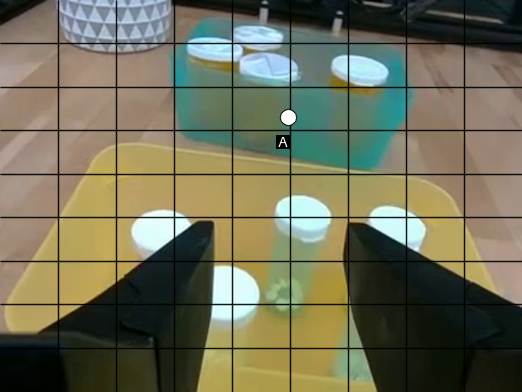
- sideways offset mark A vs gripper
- Right: 2.8 centimeters.
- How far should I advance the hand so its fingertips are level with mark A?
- 26.1 centimeters.
